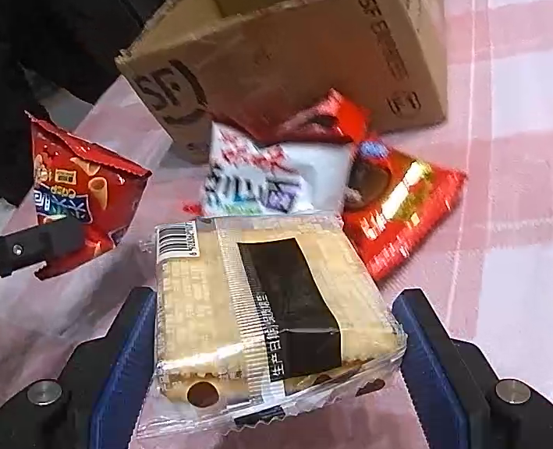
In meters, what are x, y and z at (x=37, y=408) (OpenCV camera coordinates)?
(-0.042, 0.034, 0.074)

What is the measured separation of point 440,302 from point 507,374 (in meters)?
0.048

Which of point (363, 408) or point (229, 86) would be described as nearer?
point (363, 408)

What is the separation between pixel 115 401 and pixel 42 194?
20.6 centimetres

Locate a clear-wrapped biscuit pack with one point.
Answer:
(271, 312)

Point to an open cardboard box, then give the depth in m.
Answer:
(300, 48), 0.262 m

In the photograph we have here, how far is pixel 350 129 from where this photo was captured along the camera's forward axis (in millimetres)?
261

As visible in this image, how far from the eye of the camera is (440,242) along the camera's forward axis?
0.225 metres

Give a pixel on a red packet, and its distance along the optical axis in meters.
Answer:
(399, 210), 0.227 meters

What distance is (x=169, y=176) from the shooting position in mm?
415

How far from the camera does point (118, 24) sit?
77.5 cm

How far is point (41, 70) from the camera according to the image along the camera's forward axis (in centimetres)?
74.9

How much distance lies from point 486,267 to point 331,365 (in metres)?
0.124

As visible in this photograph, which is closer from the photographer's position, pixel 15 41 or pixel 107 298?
pixel 107 298

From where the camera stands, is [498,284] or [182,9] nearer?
[498,284]

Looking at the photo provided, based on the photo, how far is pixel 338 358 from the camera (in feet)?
0.368

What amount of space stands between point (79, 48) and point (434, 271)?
751 mm

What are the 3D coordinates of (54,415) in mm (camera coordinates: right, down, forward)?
(-38, 34, 73)

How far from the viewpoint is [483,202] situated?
8.98 inches

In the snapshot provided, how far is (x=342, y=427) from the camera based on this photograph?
18.7 cm

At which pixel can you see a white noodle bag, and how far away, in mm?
(271, 177), 228 mm
